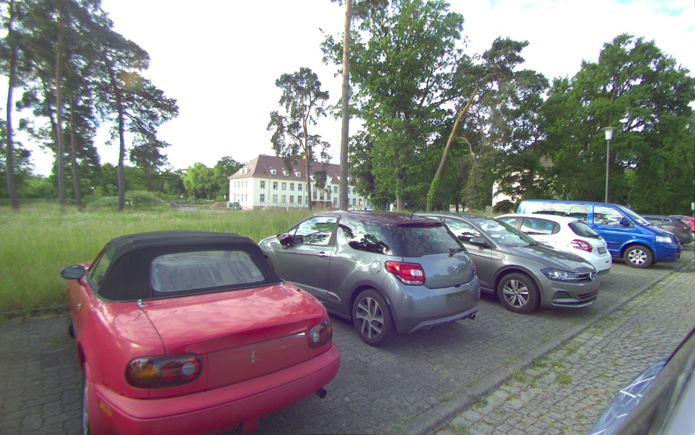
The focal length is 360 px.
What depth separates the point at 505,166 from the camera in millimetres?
46669

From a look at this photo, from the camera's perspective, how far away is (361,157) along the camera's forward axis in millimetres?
74224

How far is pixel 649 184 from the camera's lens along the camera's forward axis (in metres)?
49.3

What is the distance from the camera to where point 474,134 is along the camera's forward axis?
1639 inches

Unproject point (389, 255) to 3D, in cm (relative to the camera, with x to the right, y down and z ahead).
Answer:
(53, 46, 409)

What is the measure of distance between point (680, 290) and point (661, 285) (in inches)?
22.0

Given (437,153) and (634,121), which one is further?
(634,121)

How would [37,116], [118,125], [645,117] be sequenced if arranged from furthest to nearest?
[645,117]
[37,116]
[118,125]

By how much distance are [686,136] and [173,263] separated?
6740 cm

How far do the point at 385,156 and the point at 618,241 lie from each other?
113ft

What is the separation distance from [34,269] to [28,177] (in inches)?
3796

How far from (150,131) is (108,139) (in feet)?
17.7

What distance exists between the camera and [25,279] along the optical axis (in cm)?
488

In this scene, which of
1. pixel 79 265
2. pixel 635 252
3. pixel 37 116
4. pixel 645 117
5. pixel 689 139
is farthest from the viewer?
pixel 645 117

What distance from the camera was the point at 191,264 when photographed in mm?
3926

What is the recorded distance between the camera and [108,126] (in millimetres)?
36671

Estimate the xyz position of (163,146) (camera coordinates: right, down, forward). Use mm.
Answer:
(-21314, -7570, 42746)

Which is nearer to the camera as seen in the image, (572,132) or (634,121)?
(572,132)

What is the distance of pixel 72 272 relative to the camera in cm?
345

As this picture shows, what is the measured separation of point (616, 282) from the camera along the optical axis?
8.21 metres

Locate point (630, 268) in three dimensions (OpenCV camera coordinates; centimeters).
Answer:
(830, 154, 1039)

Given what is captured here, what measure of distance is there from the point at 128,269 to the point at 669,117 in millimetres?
64053
